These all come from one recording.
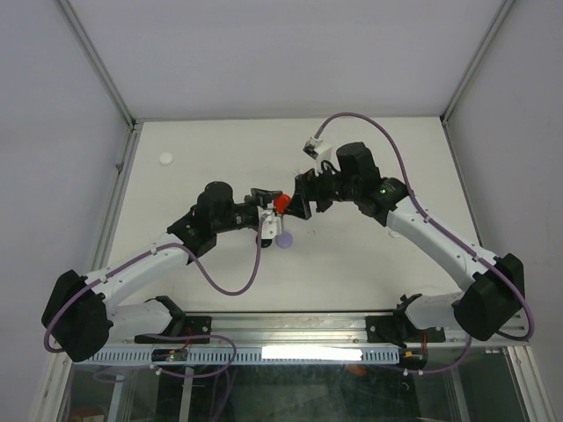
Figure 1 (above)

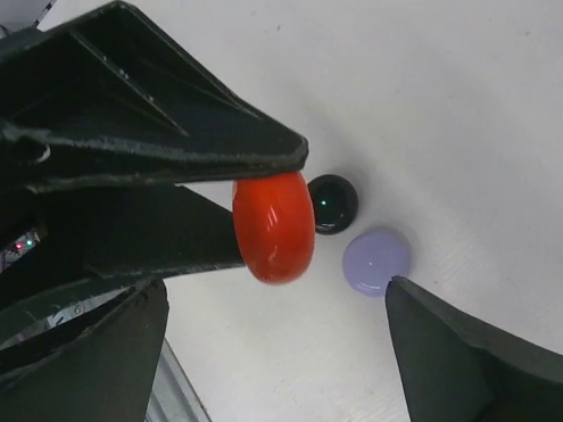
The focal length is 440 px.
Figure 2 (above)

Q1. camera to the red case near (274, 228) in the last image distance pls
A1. The camera sees the red case near (274, 228) in the last image at a depth of 0.142 m.

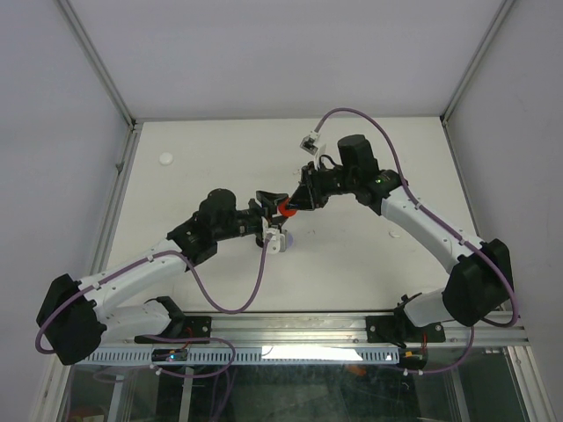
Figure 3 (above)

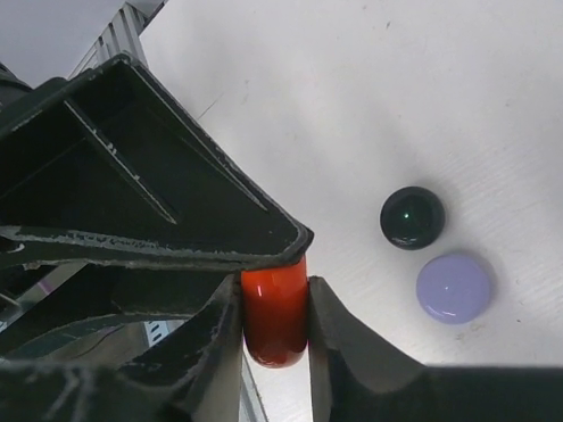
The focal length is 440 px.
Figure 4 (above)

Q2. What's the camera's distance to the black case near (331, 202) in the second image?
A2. The range from the camera to the black case near (331, 202) in the second image is 0.346 m.

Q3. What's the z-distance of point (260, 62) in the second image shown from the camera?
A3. The camera depth at point (260, 62) in the second image shown is 0.422 m.

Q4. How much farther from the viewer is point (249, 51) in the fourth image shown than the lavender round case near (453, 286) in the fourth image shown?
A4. From the viewpoint, point (249, 51) in the fourth image shown is farther than the lavender round case near (453, 286) in the fourth image shown by approximately 0.195 m.

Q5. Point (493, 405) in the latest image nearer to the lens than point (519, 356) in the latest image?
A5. yep

